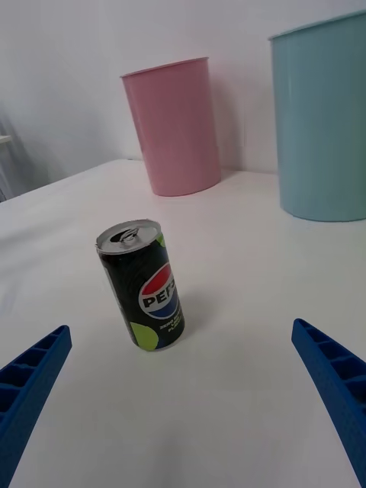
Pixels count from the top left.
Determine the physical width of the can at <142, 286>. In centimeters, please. 4.9
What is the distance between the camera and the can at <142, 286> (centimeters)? 22.3
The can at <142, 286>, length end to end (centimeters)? 11.2
